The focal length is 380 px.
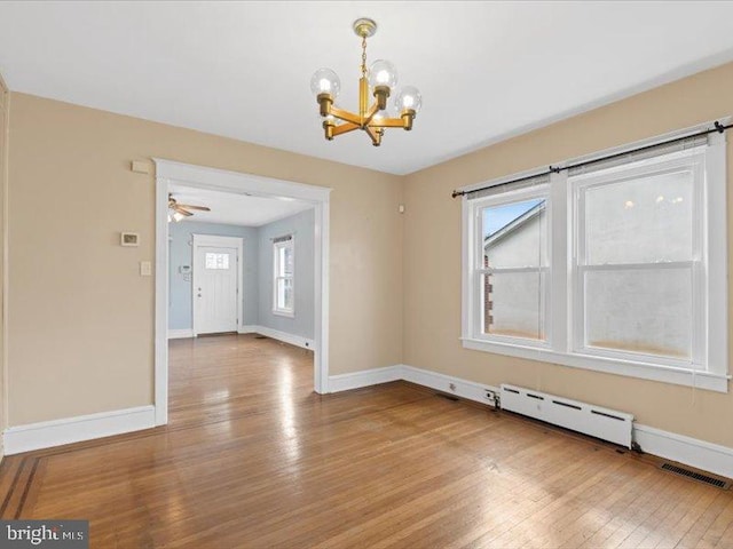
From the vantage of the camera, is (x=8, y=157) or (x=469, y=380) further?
(x=469, y=380)

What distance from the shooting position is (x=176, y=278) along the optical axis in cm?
854

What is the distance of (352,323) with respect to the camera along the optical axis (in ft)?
15.6

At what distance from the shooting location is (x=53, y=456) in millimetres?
2799

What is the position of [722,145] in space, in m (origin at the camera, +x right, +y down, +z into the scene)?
(2.38, -0.86, 2.54)

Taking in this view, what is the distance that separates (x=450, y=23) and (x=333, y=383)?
372 centimetres

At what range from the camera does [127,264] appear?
3.31 metres

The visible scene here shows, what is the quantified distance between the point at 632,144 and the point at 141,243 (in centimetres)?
415

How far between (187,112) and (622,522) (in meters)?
4.20

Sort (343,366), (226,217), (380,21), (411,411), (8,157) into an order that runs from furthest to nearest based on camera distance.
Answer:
1. (226,217)
2. (343,366)
3. (411,411)
4. (8,157)
5. (380,21)

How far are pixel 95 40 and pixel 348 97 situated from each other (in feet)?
5.46

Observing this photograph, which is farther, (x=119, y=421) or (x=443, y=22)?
(x=119, y=421)

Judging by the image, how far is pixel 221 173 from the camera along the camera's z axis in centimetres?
376

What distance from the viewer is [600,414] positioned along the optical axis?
308 cm

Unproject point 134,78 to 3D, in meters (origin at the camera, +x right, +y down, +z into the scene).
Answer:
(-1.67, -1.42, 2.74)

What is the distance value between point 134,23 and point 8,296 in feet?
7.22

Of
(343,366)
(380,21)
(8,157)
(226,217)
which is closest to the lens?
(380,21)

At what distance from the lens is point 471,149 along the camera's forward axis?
420cm

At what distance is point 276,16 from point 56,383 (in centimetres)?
315

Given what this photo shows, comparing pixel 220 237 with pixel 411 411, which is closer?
pixel 411 411

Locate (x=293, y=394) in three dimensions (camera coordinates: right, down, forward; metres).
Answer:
(-0.85, 1.39, 4.42)

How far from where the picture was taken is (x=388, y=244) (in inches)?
200

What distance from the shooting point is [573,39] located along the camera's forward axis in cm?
229
